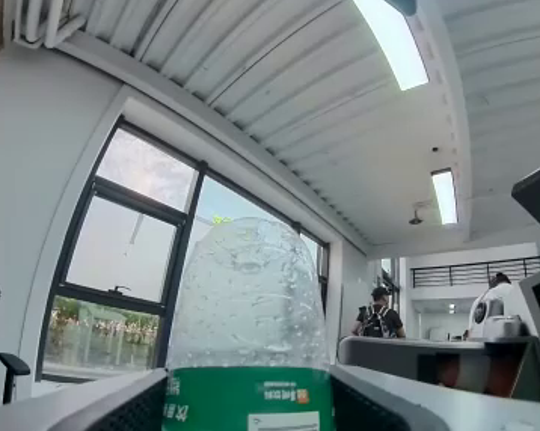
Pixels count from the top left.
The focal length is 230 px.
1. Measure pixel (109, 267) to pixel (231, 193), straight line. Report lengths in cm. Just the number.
156
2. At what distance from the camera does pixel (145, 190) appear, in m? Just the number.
1.83
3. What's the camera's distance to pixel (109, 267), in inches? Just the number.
56
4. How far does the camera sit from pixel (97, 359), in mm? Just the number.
1160
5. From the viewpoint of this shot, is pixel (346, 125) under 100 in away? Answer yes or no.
yes
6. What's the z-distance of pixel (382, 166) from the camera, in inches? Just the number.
101
